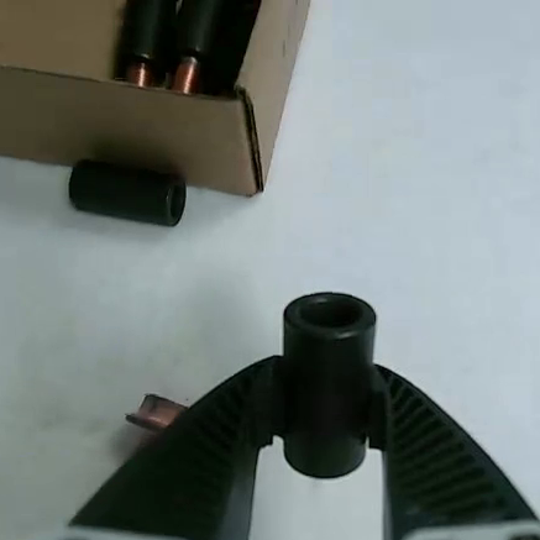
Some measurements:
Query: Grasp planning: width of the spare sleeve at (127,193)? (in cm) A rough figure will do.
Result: ~2 centimetres.
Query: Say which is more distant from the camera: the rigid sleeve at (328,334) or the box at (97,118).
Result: The box.
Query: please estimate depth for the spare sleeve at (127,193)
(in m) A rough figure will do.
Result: ~0.18 metres.
